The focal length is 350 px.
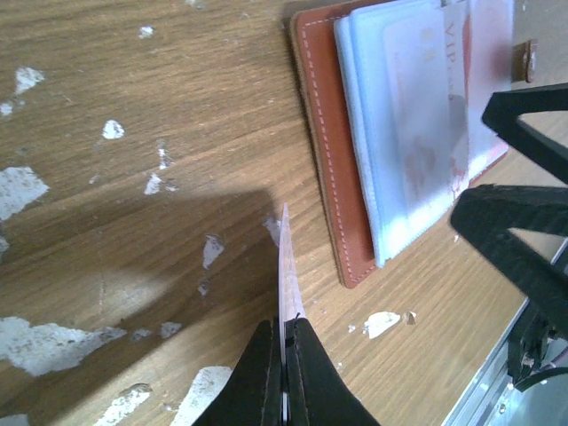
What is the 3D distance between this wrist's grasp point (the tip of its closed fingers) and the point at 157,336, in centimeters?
3.6

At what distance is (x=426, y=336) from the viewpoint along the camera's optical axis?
0.207 metres

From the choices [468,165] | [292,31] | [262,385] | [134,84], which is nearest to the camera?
[262,385]

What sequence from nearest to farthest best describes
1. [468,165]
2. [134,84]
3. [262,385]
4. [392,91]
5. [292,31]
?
[262,385] → [134,84] → [292,31] → [392,91] → [468,165]

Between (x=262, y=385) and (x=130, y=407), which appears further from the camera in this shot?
(x=130, y=407)

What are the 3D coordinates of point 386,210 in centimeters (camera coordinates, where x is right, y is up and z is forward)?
(4.1, 0.2, 13.7)

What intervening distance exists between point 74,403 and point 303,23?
121 millimetres

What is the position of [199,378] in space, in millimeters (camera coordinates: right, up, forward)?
(-26, -51, 109)

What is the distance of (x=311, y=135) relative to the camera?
12.1cm

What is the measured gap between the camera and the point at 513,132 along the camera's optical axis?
0.166 metres

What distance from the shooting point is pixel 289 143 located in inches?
4.53

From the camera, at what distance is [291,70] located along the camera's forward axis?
11.0 cm

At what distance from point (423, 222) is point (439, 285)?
7.0 centimetres

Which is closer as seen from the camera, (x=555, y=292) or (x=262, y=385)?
(x=262, y=385)

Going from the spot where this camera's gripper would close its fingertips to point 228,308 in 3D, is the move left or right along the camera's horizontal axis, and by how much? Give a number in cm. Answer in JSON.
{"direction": "left", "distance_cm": 1.8}

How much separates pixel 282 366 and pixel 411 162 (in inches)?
3.98

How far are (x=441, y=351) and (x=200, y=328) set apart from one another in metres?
0.184

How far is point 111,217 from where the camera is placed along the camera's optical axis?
84 mm

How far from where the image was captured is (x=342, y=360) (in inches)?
6.15

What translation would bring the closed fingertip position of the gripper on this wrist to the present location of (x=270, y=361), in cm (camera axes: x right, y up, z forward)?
(-0.3, 0.5, -2.6)

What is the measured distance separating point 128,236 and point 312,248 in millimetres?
67

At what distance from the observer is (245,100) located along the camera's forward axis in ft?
0.334

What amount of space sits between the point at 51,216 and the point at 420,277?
0.173 m

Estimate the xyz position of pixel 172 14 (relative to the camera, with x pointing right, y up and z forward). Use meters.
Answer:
(-0.027, 0.050, 0.085)

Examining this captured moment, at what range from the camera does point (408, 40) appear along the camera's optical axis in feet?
0.412

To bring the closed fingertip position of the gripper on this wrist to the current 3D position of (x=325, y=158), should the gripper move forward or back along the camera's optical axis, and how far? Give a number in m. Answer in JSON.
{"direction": "forward", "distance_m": 0.024}
